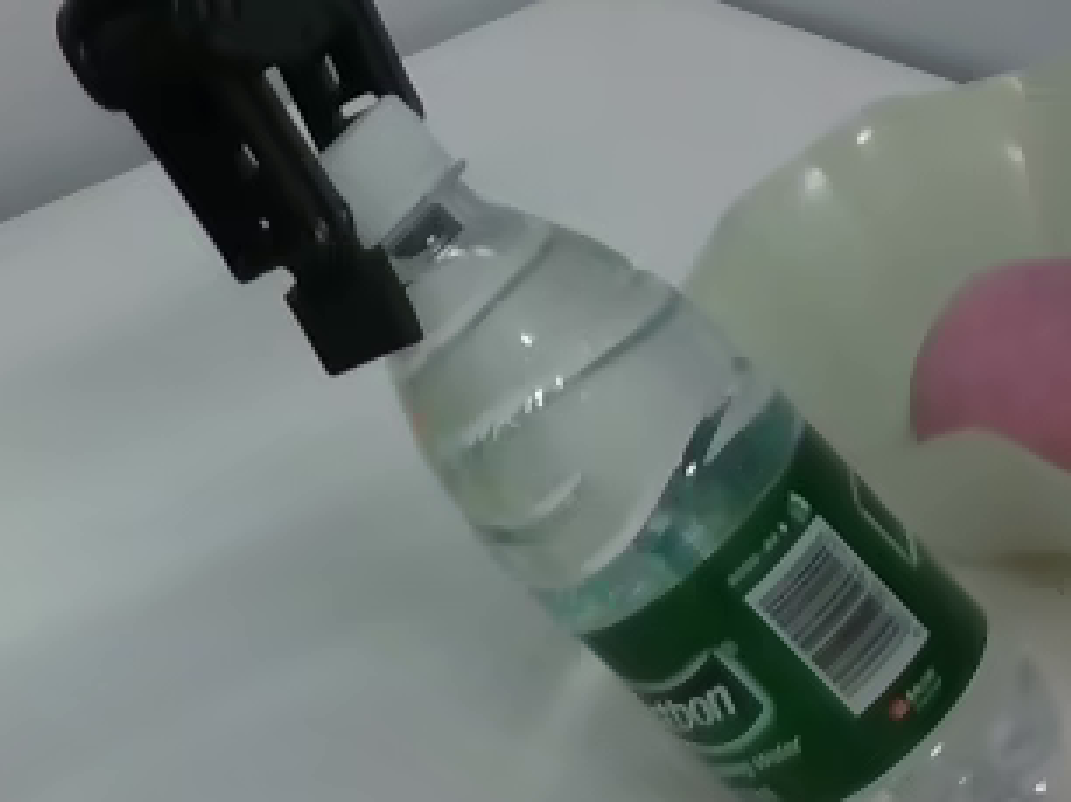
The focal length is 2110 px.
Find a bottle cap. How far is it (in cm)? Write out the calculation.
Location: (383, 162)
Edge pixels: (346, 129), (414, 205)
Apparent size = sqrt((414 - 346)^2 + (205 - 129)^2) = 102 px
Physical size: about 1.8 cm
Distance = focal length * physical size / apparent size = 2110 * 1.8 / 102 = 37.2 cm
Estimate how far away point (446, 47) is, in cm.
91.1
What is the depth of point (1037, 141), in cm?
58.9
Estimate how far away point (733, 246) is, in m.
0.56
